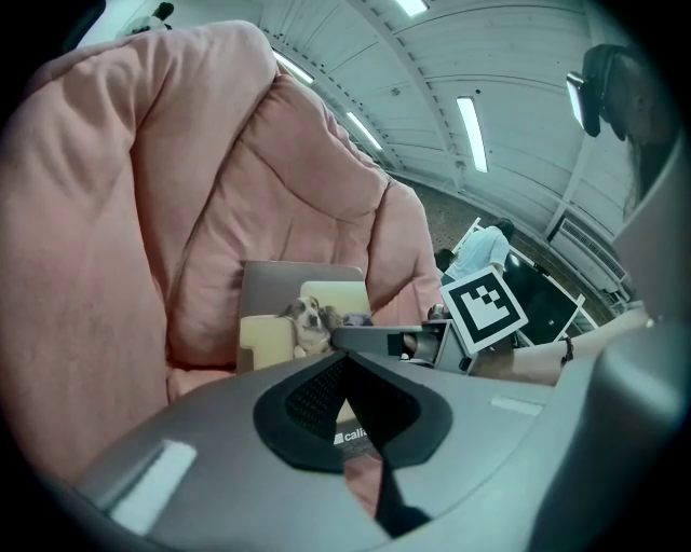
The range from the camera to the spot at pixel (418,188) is 384.1 cm.
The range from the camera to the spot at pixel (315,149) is 23.3 cm.
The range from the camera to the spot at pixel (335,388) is 9.3 cm.
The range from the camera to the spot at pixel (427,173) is 365.5 cm.
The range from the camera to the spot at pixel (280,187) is 22.8 cm.
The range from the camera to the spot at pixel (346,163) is 27.7 cm.
